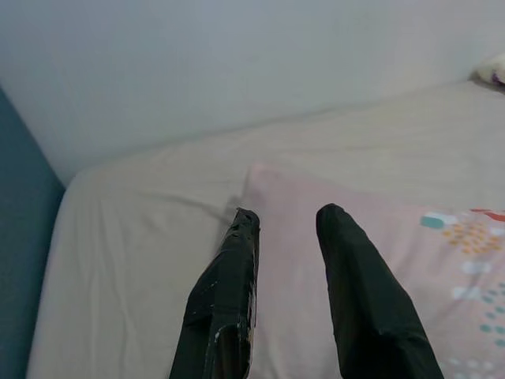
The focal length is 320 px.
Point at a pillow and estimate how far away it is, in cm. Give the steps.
Position in the image: (491, 69)
Endpoints: (490, 58), (490, 83)
Size in the image = 83 - 58 = 25 px
Physical size ≈ 7.9 cm
Distance from the camera = focal length * physical size / size in the image = 320 * 7.9 / 25 = 101.1 cm
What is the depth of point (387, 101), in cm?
94.7
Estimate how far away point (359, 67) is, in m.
0.874
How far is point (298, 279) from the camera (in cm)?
33.4
